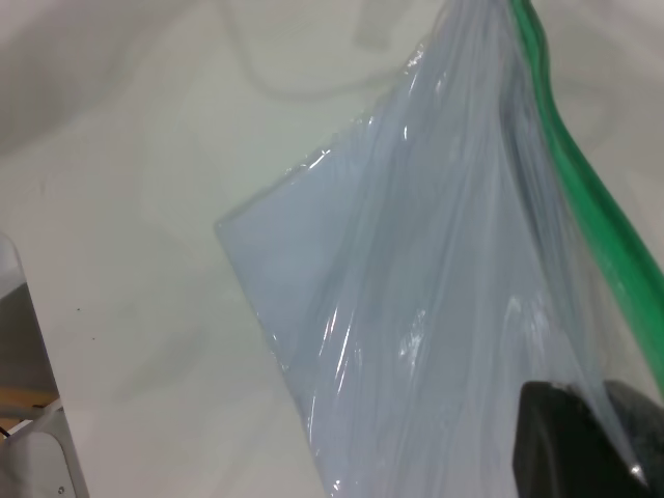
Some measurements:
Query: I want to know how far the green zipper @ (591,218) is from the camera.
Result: 12.3 inches
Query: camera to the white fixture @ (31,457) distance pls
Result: 28.5 inches
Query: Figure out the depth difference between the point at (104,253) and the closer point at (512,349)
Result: 4.9 inches
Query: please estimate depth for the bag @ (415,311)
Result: 13.3 inches
